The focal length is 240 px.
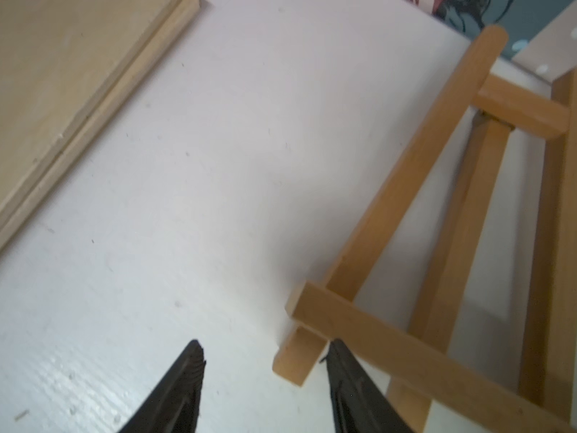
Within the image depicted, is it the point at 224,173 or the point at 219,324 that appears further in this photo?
the point at 224,173

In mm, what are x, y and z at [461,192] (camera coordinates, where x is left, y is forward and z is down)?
(-125, 190, -17)

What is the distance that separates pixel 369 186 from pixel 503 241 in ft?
0.344

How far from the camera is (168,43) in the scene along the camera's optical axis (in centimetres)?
18.3

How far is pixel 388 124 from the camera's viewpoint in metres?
0.208

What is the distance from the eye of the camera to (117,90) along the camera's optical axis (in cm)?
16.5

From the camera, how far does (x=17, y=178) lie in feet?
0.452

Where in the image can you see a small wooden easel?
[408,210]

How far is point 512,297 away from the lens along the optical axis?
0.621 ft

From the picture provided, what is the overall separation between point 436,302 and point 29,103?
0.300m

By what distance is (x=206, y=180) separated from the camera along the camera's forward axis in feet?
0.579

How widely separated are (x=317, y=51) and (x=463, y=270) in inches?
7.68

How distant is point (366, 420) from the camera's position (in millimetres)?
64

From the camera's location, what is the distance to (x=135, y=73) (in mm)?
169

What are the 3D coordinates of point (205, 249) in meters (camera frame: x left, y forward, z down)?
(0.059, 0.167, 0.021)

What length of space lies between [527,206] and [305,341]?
0.199m

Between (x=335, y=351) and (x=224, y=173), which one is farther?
(x=224, y=173)

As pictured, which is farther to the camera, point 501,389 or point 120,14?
point 120,14
